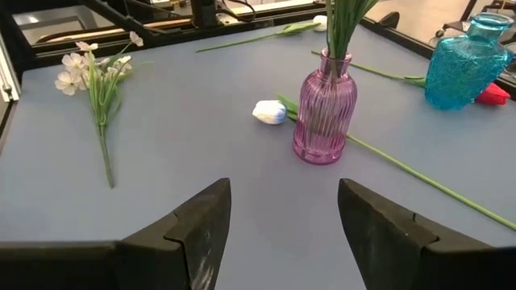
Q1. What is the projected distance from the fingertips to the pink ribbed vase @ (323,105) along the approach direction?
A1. 6.5 in

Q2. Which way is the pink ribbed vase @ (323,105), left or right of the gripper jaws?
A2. Right

